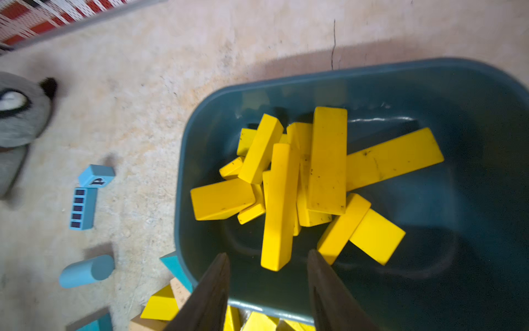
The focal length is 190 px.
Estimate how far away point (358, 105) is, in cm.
17.0
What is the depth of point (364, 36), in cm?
20.3
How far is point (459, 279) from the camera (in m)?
0.139
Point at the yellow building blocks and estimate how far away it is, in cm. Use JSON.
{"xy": [327, 160], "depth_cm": 16.2}
